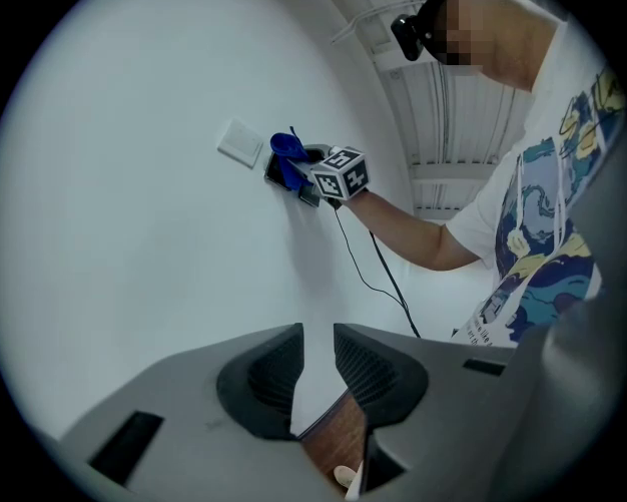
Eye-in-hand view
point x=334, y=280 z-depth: 59 cm.
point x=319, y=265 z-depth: 51 cm.
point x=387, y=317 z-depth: 124 cm.
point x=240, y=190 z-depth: 30 cm.
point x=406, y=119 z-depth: 127 cm.
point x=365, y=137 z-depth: 77 cm.
